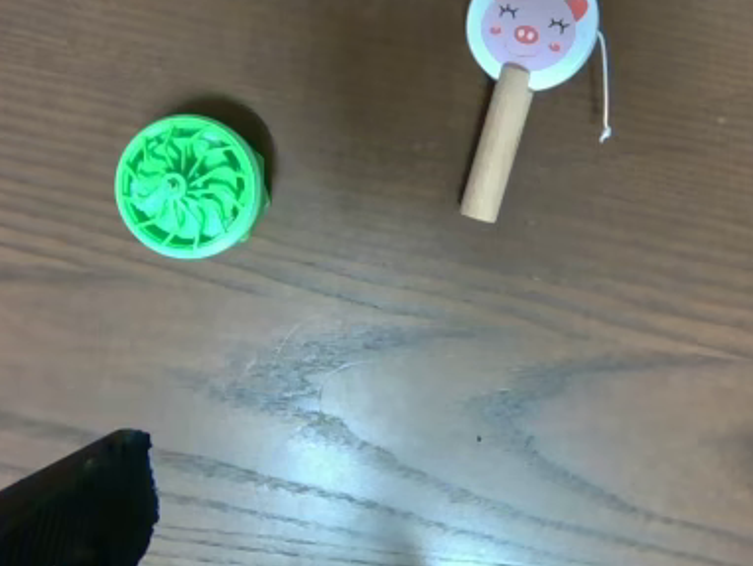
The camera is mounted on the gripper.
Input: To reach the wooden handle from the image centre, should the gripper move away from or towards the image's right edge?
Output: towards
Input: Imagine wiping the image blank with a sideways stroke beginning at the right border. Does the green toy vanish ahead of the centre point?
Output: no
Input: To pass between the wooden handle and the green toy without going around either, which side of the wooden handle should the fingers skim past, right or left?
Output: left
